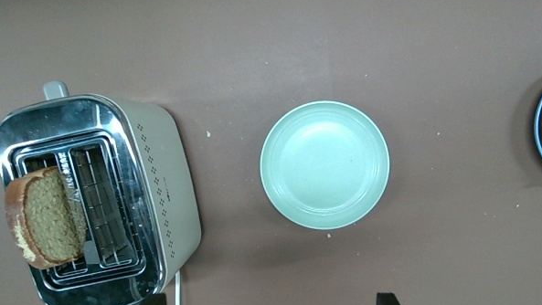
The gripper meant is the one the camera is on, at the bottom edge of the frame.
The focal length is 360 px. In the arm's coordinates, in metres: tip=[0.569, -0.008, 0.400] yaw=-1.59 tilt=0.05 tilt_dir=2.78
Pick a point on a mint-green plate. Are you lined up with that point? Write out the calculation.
Mint-green plate: pixel (325, 157)
Where the gripper would land: (293, 172)
Error right in the image: about 0.053 m
Error up in the image: about 0.023 m
Image right, in the arm's axes = (cos(yaw), sin(yaw)) = (cos(-1.59), sin(-1.59)) = (-0.019, -1.000)
Image up, in the arm's axes = (-sin(yaw), cos(yaw)) = (1.000, -0.019)
Move = error right * image right + error up * image up = 0.053 * (-0.019, -1.000) + 0.023 * (1.000, -0.019) = (0.022, -0.053) m
Goal = tip + move = (0.569, -0.008) + (0.022, -0.053) = (0.591, -0.061) m
Distance to move = sqrt(0.022^2 + (-0.053)^2) = 0.057 m
Lined up (within 0.02 m)? 0.057 >= 0.02, so no
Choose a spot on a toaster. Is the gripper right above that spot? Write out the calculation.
Toaster: pixel (116, 151)
Where the gripper would land: (293, 172)
Error right in the image: about -0.185 m
Error up in the image: about 0.053 m
Image right, in the arm's axes = (cos(yaw), sin(yaw)) = (cos(-1.59), sin(-1.59)) = (-0.019, -1.000)
Image up, in the arm's axes = (-sin(yaw), cos(yaw)) = (1.000, -0.019)
Move = error right * image right + error up * image up = -0.185 * (-0.019, -1.000) + 0.053 * (1.000, -0.019) = (0.057, 0.184) m
Goal = tip + move = (0.569, -0.008) + (0.057, 0.184) = (0.626, 0.176) m
Distance to move = sqrt(0.057^2 + 0.184^2) = 0.193 m
Lined up (within 0.02 m)? 0.193 >= 0.02, so no
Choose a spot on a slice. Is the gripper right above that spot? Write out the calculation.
Slice: pixel (46, 221)
Where the gripper would land: (293, 172)
Error right in the image: about -0.254 m
Error up in the image: about -0.017 m
Image right, in the arm's axes = (cos(yaw), sin(yaw)) = (cos(-1.59), sin(-1.59)) = (-0.019, -1.000)
Image up, in the arm's axes = (-sin(yaw), cos(yaw)) = (1.000, -0.019)
Move = error right * image right + error up * image up = -0.254 * (-0.019, -1.000) + (-0.017) * (1.000, -0.019) = (-0.012, 0.254) m
Goal = tip + move = (0.569, -0.008) + (-0.012, 0.254) = (0.557, 0.246) m
Distance to move = sqrt((-0.012)^2 + 0.254^2) = 0.254 m
Lined up (within 0.02 m)? 0.254 >= 0.02, so no
